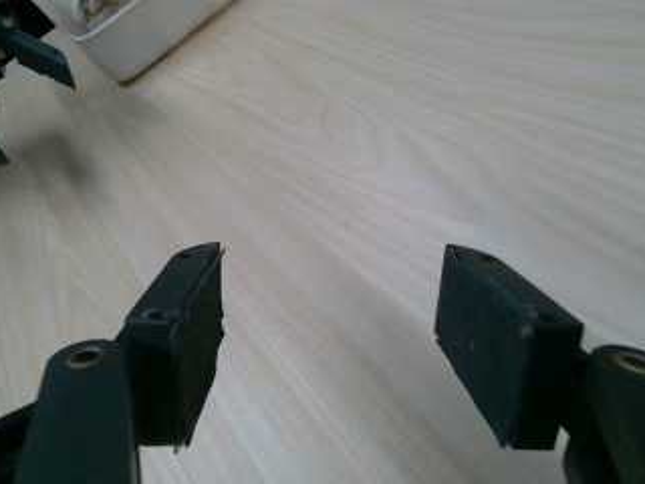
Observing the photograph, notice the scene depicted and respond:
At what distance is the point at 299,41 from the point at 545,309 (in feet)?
0.94

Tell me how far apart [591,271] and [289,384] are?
11.8cm

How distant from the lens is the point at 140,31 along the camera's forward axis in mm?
340

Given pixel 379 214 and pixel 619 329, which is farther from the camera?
pixel 379 214

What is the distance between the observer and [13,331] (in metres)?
0.24

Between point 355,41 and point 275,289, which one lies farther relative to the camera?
point 355,41

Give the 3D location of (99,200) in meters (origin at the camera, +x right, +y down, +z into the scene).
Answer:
(-0.151, -0.028, 0.285)

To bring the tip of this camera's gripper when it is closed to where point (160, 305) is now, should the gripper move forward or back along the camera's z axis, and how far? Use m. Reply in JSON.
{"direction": "back", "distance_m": 0.040}

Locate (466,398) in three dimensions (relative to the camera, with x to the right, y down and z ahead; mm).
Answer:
(48, 52, 150)

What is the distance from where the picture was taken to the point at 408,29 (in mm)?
277

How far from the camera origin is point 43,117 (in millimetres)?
391

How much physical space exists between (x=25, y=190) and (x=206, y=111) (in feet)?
0.54

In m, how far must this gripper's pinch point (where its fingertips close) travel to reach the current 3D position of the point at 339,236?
0.09

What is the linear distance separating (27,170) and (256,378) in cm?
29.7

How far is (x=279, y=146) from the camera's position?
0.26 metres

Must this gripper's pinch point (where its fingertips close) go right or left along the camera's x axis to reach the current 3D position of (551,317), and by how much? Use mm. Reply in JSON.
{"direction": "right", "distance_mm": 36}

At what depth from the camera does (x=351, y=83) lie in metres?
0.27

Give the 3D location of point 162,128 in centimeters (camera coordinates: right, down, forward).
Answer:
(-11.7, -8.3, 31.0)

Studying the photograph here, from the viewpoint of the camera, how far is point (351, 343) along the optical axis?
174 millimetres

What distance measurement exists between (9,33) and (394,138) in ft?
0.79

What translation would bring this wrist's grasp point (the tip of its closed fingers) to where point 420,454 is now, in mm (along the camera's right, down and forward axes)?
(32, 63, 32)

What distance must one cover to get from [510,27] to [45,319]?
0.31 meters

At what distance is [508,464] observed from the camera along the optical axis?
0.14m

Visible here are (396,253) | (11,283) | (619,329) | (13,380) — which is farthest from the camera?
(11,283)

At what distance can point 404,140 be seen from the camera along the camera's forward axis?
225 mm

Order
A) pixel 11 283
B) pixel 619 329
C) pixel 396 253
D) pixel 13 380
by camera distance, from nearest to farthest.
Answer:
1. pixel 619 329
2. pixel 396 253
3. pixel 13 380
4. pixel 11 283
